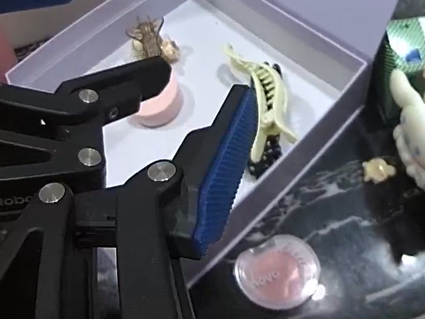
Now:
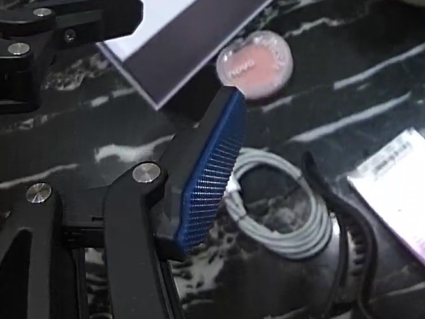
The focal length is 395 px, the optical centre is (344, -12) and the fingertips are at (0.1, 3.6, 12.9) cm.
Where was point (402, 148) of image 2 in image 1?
out of view
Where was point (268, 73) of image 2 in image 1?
[292, 285]
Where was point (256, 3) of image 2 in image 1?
[276, 193]
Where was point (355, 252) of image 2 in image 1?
out of view
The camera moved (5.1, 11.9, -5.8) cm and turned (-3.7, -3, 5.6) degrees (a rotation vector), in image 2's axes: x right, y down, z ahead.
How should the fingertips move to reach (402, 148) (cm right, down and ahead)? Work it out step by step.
In image 1: out of view, so can't triangulate
Depth by eye ≈ 21.5 cm
Right of the camera ≈ 3.4 cm
Down from the camera ≈ 9.3 cm
From the fingertips = (right, down, depth) - fingertips = (3.4, 9.3, 21.5) - (0.1, 3.6, 12.9) = (3.3, 5.7, 8.6) cm
Would the fingertips close on that exact spot? no
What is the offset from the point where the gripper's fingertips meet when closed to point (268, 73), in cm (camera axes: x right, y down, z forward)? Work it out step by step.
In image 1: (292, 285)
Lens distortion: too large to triangulate
Depth by eye ≈ 26.7 cm
Right of the camera ≈ -5.3 cm
Down from the camera ≈ 6.0 cm
From the fingertips = (right, down, depth) - fingertips = (-5.3, 6.0, 26.7) - (0.1, 3.6, 12.9) = (-5.4, 2.4, 13.8) cm
Would the fingertips close on that exact spot? no
